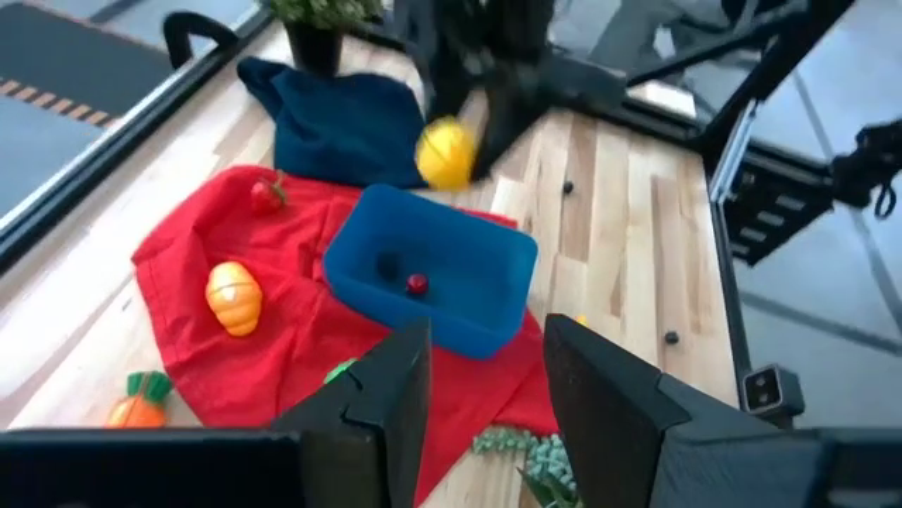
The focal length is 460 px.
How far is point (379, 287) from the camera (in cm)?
48.0
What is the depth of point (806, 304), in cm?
188.5
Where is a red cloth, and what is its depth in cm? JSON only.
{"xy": [243, 378], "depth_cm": 39.6}
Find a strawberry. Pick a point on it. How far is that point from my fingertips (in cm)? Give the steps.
Where the fingertips would meet: pixel (496, 338), depth ≈ 11.0 cm
Strawberry: pixel (268, 192), depth ≈ 48.9 cm
Forward = object depth - fingertip depth = 48.9 - 11.0 = 37.9 cm
Right of the fingertips ≈ -20.9 cm
Down from the fingertips ≈ -8.9 cm
Total distance = √(forward² + right² + down²) = √(37.9² + (-20.9)² + (-8.9)²) = 44.2 cm
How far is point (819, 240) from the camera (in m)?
2.178
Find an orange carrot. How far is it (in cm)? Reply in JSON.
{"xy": [138, 411], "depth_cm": 33.7}
